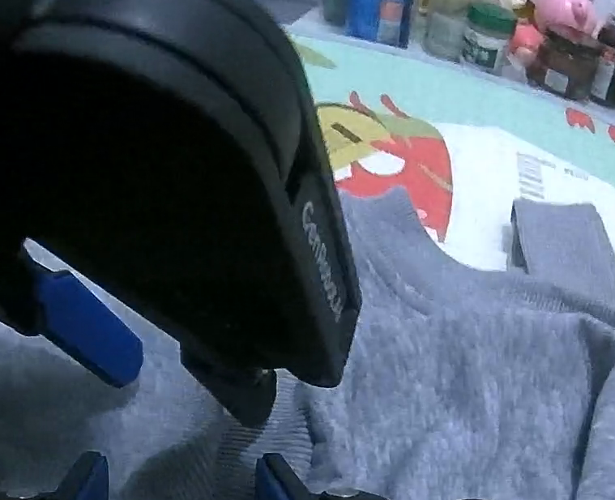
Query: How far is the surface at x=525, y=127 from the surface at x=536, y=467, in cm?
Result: 36.7 cm
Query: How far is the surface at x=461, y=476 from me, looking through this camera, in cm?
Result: 19.6 cm
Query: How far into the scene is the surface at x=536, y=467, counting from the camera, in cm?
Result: 20.6 cm
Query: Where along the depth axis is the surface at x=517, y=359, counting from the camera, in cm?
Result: 23.1 cm
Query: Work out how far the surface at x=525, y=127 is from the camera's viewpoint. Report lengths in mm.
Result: 504 mm
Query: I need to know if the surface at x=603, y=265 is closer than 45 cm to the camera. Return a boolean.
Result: true
